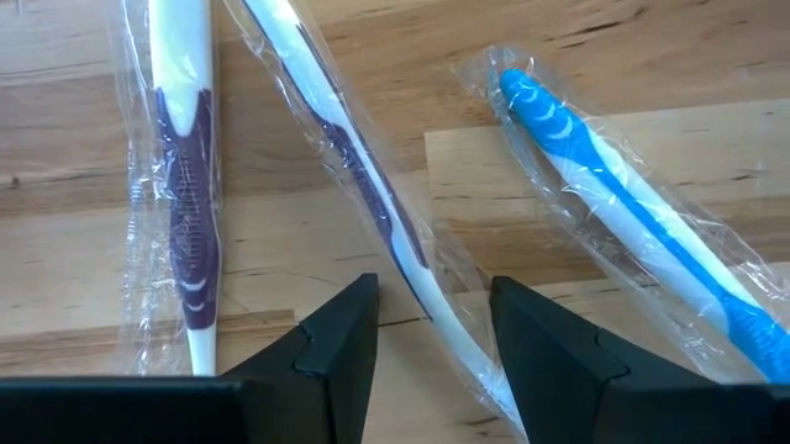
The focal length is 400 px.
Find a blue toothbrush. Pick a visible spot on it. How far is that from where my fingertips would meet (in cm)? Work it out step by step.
Where the fingertips would meet: pixel (434, 295), depth ≈ 11.0 cm
Blue toothbrush: pixel (626, 204), depth ≈ 9.7 cm
Forward = object depth - fingertip depth = 9.7 - 11.0 = -1.3 cm
Right of the fingertips ≈ 4.6 cm
Down from the fingertips ≈ -2.4 cm
Straight-line distance = √(forward² + right² + down²) = √((-1.3)² + 4.6² + (-2.4)²) = 5.3 cm
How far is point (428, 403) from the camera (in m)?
0.107
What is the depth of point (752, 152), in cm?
10.3
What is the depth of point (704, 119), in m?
0.102
